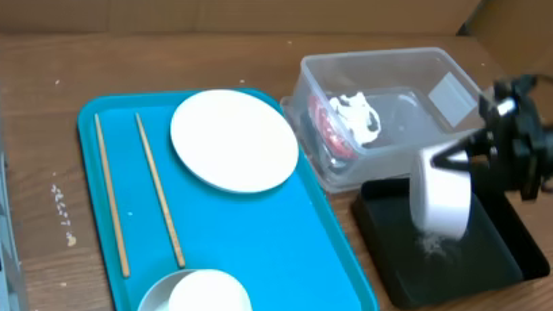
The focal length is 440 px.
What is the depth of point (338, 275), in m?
0.572
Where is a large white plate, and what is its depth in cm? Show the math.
Pixel: (231, 134)
Edges: (176, 112), (292, 170)
Size in pixels = sqrt((292 - 176)^2 + (170 - 112)^2) = 130 px
Physical size ≈ 18.3 cm
Depth = focal length * physical size / size in pixels = 440 * 18.3 / 130 = 61.9 cm
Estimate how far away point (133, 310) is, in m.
0.470
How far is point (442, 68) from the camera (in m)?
0.776
